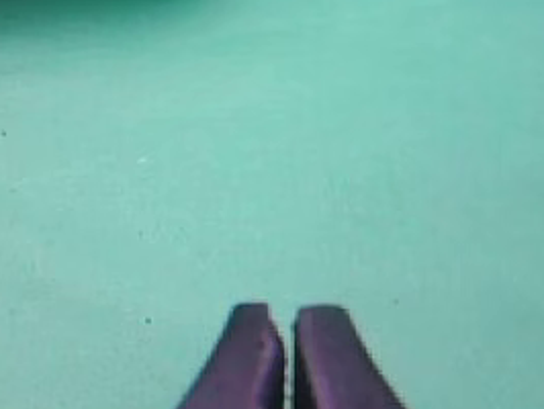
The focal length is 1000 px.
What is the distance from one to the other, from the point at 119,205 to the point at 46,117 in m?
0.05

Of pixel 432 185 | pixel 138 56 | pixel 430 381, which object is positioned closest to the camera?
pixel 430 381

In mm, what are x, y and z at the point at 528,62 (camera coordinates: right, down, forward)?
(83, -46, 321)

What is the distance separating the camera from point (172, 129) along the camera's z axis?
1.045 ft

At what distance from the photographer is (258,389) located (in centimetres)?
9.6

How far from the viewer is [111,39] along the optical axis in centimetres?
35.9

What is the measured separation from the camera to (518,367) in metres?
0.24

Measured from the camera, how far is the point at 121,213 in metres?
0.29

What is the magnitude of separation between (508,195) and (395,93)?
0.183 ft

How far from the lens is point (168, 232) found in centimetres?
28.8

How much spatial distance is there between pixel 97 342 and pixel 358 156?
0.305 feet

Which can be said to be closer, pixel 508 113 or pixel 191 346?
pixel 191 346

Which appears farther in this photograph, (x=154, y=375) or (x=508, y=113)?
(x=508, y=113)

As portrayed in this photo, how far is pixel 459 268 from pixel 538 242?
0.075ft

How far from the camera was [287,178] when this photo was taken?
0.30 m

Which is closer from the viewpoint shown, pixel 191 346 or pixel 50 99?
pixel 191 346

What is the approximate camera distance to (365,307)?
0.26m

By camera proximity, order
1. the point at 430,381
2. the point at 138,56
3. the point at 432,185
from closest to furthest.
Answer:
the point at 430,381 → the point at 432,185 → the point at 138,56

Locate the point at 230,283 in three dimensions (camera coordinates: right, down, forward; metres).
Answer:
(-0.011, 0.021, 0.271)

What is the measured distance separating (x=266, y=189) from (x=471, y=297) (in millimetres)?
69

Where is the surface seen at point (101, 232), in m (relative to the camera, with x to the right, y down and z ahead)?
(-0.049, 0.008, 0.291)

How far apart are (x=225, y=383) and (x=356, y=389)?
12mm

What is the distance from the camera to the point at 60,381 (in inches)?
10.14
